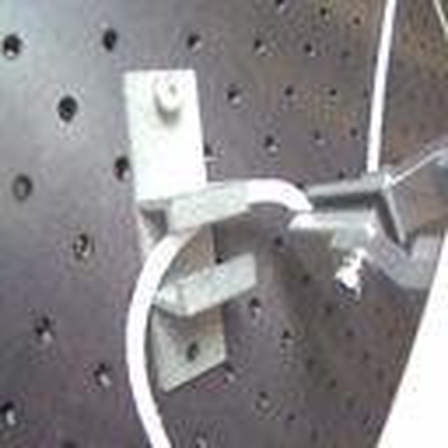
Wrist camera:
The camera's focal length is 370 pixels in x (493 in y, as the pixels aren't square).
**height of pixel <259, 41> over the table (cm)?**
Its height is 0.0 centimetres.

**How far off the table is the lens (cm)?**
The camera is at 12.2 centimetres.

